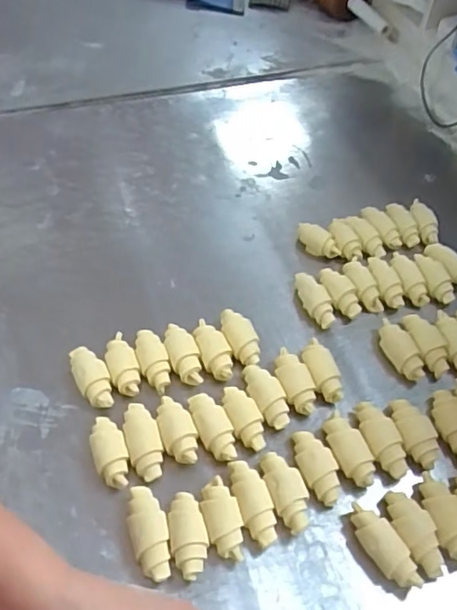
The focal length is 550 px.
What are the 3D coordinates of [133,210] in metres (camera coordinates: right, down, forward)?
(-0.138, -0.137, 0.801)

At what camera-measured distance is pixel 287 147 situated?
0.90 metres

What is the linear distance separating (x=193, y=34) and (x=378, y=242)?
0.59 meters

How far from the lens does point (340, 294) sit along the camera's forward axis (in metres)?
0.69

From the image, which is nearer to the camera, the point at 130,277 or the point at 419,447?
the point at 419,447

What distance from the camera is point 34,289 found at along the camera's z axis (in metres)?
0.71

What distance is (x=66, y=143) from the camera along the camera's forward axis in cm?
90.0

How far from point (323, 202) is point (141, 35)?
545 millimetres

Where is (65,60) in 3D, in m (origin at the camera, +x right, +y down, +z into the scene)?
(-0.298, -0.447, 1.003)

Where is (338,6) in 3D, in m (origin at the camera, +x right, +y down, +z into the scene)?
(0.225, -0.616, 1.147)

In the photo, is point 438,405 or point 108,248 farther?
point 108,248

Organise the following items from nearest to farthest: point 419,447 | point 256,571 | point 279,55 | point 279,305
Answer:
point 256,571 < point 419,447 < point 279,305 < point 279,55

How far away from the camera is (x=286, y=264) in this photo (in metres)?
0.75

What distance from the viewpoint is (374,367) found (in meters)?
0.66

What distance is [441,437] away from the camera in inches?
23.41

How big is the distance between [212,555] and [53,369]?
273 mm

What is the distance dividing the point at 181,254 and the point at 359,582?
0.44 meters

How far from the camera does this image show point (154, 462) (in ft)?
1.81

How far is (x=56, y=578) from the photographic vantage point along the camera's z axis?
28.9 cm

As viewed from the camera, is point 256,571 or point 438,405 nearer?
point 256,571

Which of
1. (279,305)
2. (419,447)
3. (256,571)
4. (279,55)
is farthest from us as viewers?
(279,55)

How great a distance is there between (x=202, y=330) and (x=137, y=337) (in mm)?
76

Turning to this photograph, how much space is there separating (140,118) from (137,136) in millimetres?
44
